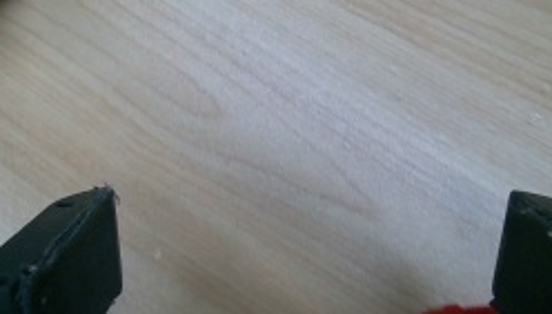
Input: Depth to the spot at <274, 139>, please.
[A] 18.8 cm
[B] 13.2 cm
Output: B
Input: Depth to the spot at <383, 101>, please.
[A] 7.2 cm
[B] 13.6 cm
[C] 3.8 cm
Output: B
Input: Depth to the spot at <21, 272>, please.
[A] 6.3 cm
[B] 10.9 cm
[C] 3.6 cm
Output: A
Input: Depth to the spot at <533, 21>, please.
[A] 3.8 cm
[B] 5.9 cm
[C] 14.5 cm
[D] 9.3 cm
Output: C
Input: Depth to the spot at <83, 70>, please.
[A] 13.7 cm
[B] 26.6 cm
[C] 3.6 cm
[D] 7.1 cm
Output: A
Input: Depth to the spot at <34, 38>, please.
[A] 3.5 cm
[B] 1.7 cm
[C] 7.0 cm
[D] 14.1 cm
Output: D
